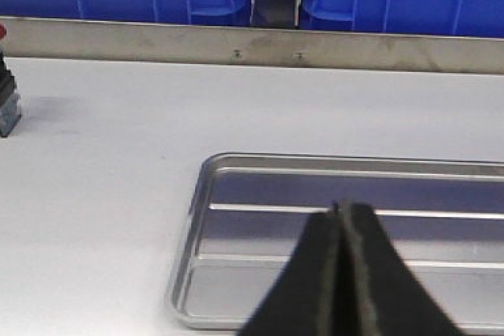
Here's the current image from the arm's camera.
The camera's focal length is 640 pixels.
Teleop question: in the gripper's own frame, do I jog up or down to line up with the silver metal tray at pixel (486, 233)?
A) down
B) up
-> A)
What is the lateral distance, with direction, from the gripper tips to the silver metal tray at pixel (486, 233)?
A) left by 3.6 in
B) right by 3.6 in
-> B)
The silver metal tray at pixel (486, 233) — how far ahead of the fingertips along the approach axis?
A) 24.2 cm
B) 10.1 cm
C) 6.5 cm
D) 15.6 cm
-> A)
